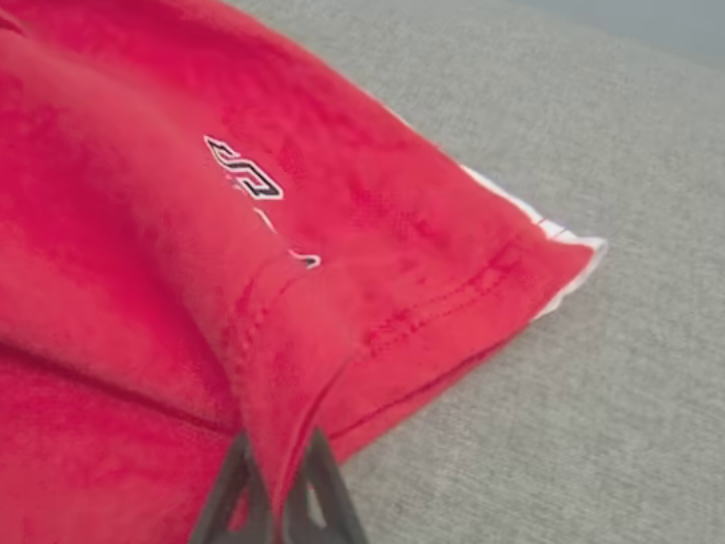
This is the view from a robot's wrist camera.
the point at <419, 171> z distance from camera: 18.5 centimetres
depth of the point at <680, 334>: 18.0 centimetres
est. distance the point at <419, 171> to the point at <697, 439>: 9.3 centimetres
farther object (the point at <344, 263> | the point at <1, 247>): the point at <344, 263>
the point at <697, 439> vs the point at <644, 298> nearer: the point at <697, 439>
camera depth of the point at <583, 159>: 22.5 centimetres
